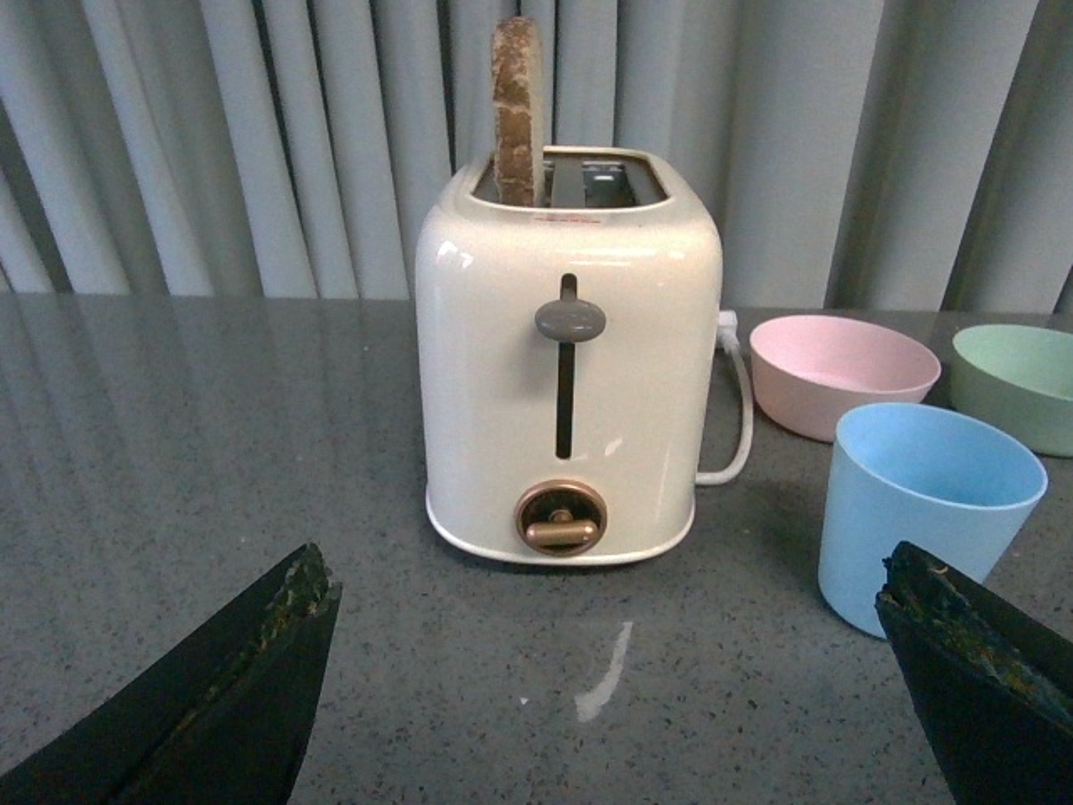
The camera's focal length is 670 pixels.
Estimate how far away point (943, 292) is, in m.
0.64
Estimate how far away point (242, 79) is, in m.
0.55
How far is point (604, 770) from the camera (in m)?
0.23
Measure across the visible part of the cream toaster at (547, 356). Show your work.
Actual size ~ 12.1 cm
Edges: (419, 356), (711, 356)
Apparent size = 711 - 419 = 292 px
